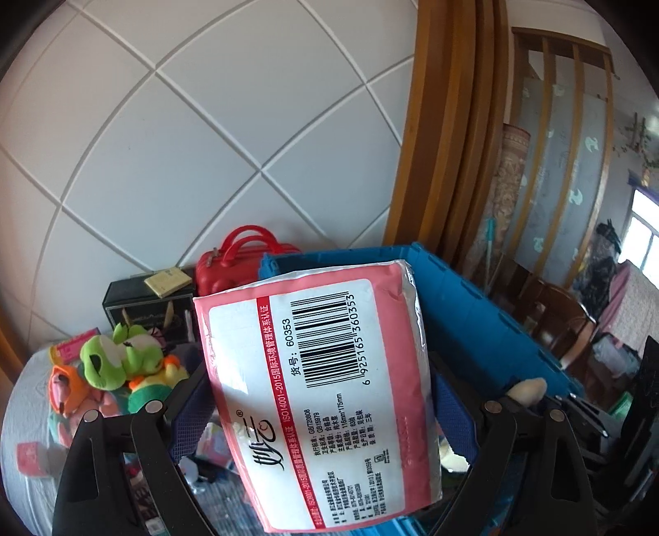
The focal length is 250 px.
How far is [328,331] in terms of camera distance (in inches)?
3.43

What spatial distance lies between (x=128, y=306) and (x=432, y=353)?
678mm

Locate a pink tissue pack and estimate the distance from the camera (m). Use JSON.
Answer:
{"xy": [325, 396], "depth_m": 0.084}

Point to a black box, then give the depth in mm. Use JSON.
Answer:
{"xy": [140, 305], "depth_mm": 521}

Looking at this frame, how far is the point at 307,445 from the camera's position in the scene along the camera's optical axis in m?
0.081

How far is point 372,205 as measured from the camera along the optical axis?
0.869m

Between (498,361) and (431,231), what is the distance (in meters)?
0.552

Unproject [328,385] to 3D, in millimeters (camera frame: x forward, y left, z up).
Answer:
(85, -1, -36)

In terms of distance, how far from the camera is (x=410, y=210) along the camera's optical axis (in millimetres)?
800

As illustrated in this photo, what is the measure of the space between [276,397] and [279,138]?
2.235ft

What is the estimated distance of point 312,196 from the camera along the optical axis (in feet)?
2.442

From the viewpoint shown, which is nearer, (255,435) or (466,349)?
(255,435)

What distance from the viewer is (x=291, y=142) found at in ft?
2.048

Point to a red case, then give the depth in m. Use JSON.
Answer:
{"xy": [239, 264], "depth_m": 0.597}

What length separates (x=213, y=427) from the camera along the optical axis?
391 millimetres

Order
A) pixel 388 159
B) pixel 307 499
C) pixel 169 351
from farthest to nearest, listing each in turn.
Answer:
pixel 388 159, pixel 169 351, pixel 307 499

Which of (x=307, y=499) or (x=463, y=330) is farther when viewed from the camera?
(x=463, y=330)

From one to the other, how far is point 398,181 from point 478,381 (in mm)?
635

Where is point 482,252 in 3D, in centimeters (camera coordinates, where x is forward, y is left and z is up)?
(108.2, -78.2, 14.5)

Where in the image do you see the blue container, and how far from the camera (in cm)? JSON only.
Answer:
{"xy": [466, 313], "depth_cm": 50.0}

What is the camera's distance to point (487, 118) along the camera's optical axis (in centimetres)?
67.0
